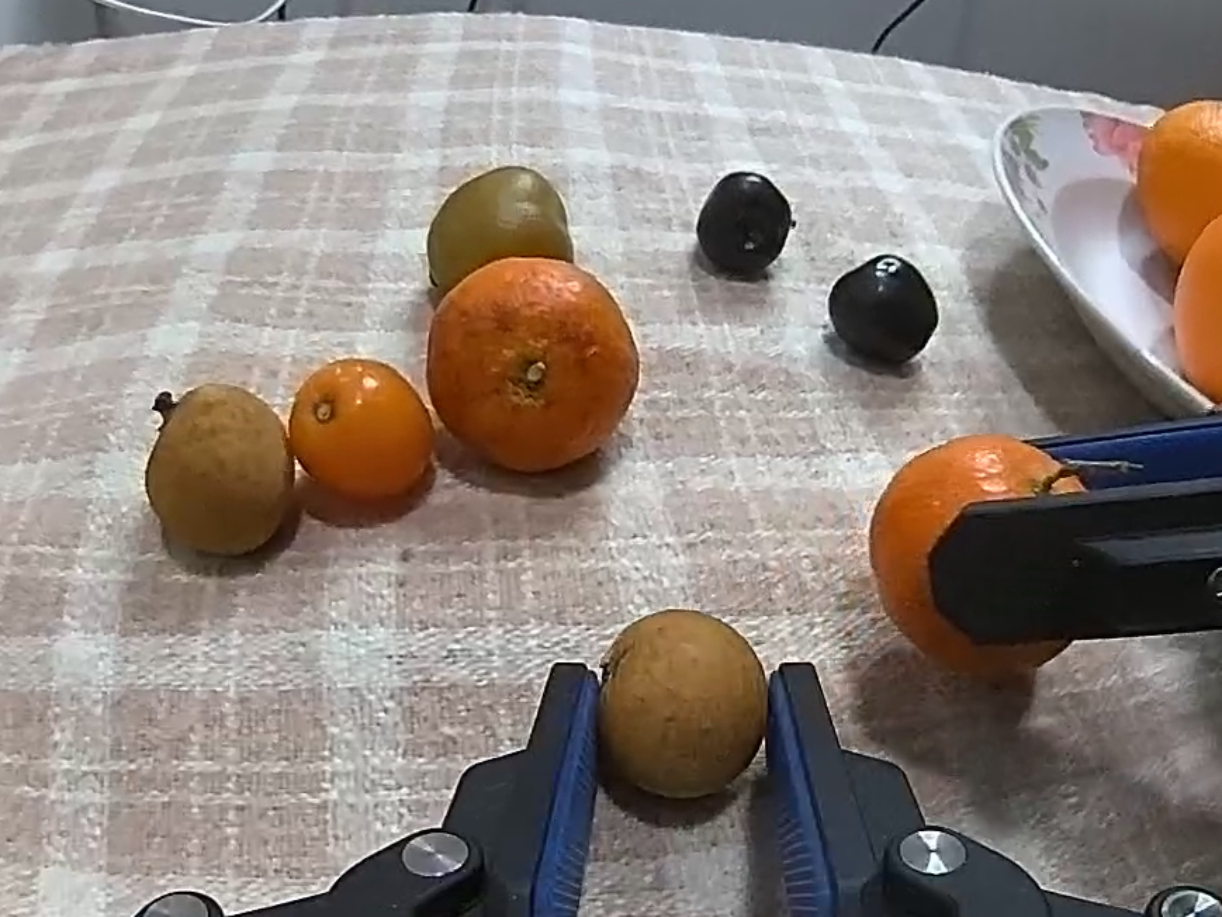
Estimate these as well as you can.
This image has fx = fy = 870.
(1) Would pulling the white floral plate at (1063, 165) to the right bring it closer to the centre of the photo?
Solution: no
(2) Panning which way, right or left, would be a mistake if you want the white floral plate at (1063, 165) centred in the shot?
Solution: left
